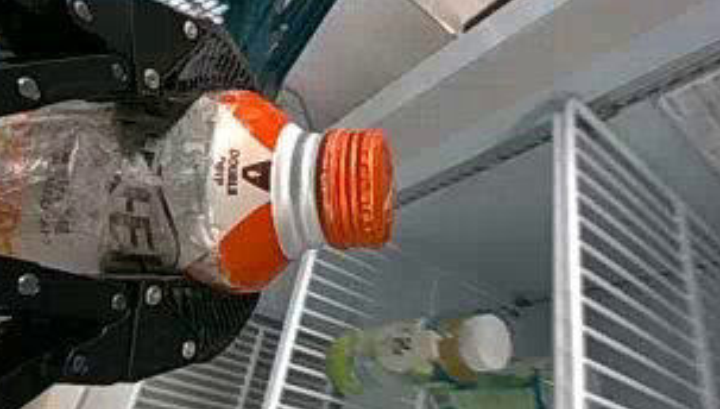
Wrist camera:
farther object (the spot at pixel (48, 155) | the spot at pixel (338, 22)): spot at pixel (338, 22)
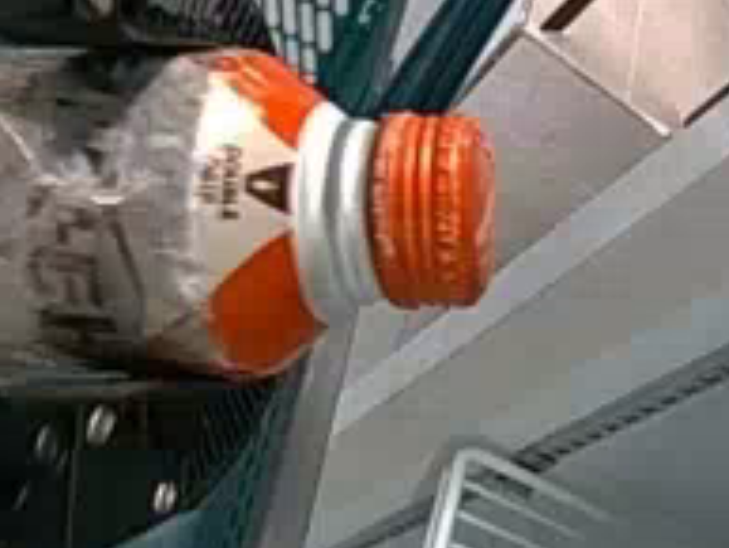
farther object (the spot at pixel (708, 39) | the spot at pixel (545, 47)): spot at pixel (708, 39)
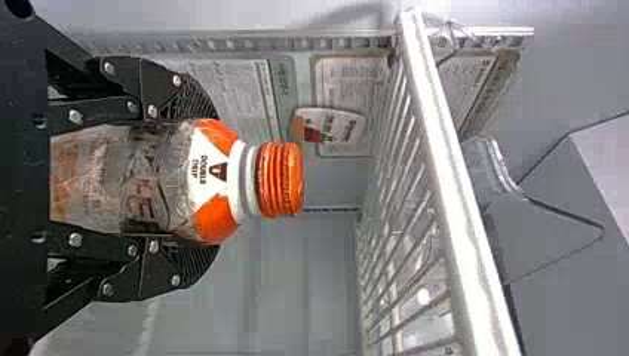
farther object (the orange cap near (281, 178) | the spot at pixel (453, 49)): spot at pixel (453, 49)
